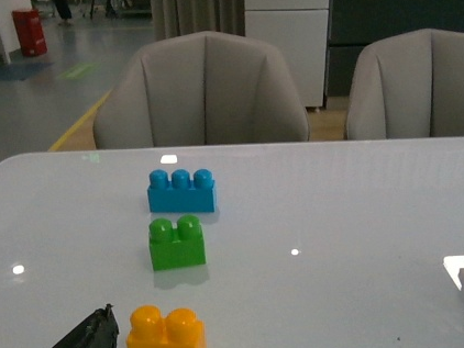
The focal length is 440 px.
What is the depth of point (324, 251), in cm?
55.8
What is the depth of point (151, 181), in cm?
62.5
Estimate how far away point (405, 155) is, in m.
0.831
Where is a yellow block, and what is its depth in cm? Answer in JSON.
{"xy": [168, 341], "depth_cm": 38.1}
